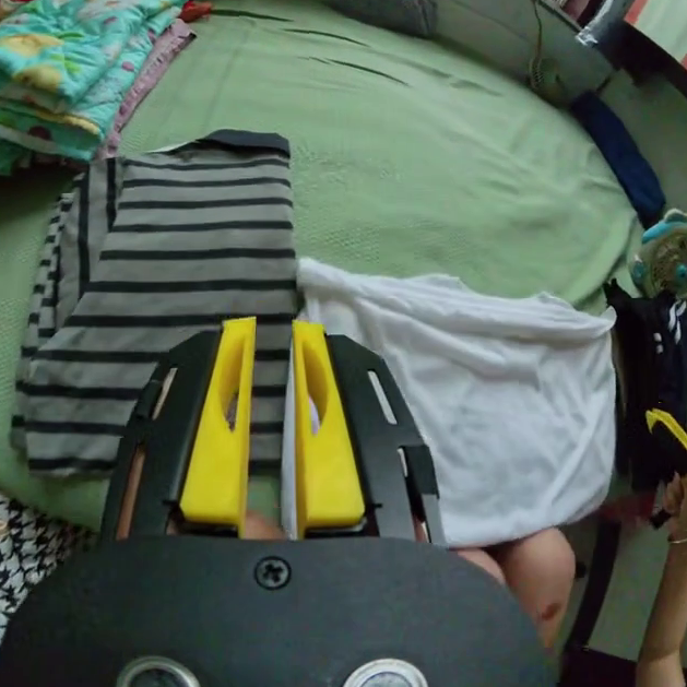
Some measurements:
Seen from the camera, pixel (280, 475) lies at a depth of 0.310 m.
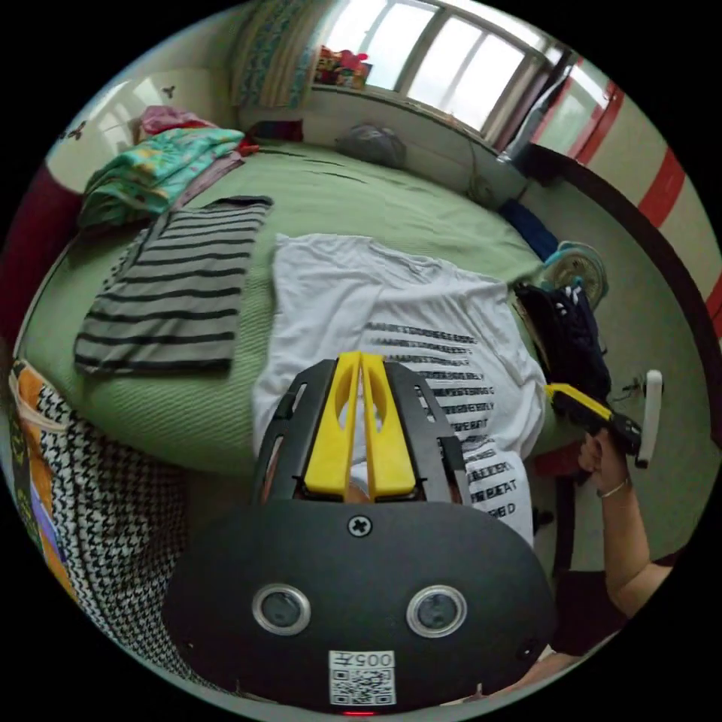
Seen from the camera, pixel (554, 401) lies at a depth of 0.391 m.
